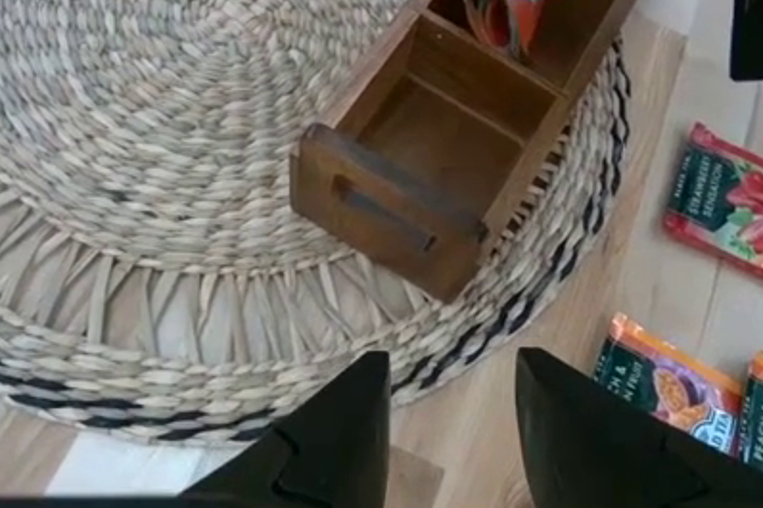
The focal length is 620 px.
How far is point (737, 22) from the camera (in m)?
0.227
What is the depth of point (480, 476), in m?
0.241
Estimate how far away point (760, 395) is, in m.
0.264
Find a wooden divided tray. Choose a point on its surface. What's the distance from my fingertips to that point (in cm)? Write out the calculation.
Where the fingertips would meet: at (457, 381), depth: about 11.0 cm
Wooden divided tray: at (420, 154), depth: about 26.8 cm
Forward = object depth - fingertip depth = 26.8 - 11.0 = 15.8 cm
Right of the fingertips: about -0.1 cm
Down from the fingertips: about -7.0 cm
Total distance = sqrt(forward^2 + right^2 + down^2) = sqrt(15.8^2 + (-0.1)^2 + (-7.0)^2) = 17.3 cm
